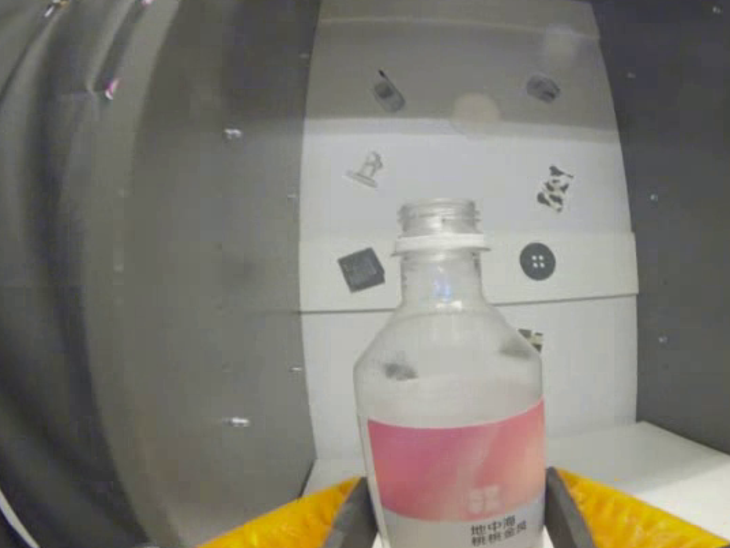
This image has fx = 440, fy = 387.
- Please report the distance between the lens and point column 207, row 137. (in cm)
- 19.2 centimeters
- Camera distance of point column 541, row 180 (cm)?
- 44.1 centimeters
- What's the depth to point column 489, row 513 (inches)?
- 4.1 inches
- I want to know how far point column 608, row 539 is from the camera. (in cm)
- 7.9 centimeters
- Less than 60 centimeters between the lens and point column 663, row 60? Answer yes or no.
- yes
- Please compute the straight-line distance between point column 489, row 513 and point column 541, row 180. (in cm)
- 42.2 centimeters
